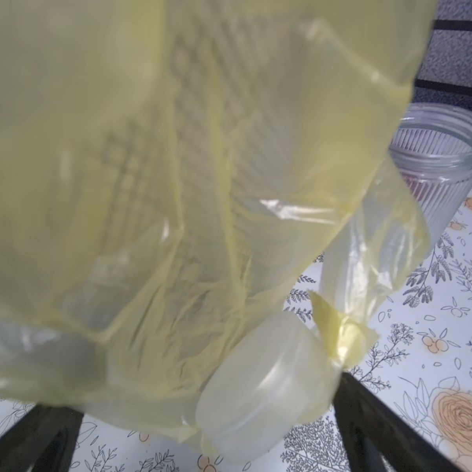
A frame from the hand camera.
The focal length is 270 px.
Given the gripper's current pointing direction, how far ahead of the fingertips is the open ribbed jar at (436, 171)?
116 millimeters.
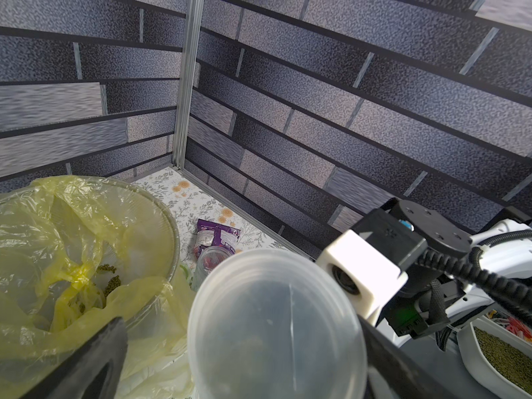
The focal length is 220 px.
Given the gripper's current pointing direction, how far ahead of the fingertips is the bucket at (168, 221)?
212 millimeters.
